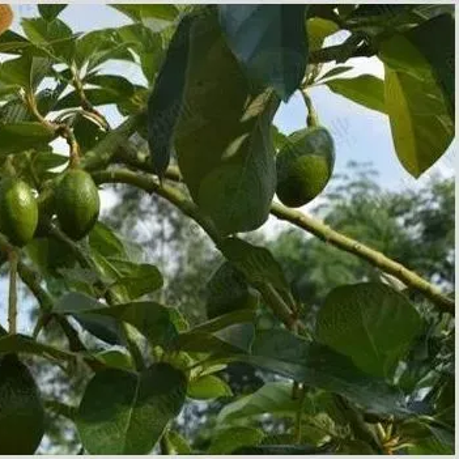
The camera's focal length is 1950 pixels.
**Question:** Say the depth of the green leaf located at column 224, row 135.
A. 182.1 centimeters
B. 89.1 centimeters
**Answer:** A.

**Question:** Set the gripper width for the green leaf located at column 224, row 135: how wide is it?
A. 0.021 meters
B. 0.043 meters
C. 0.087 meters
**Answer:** C.

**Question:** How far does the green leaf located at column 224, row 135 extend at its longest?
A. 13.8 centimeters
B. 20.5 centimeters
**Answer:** B.

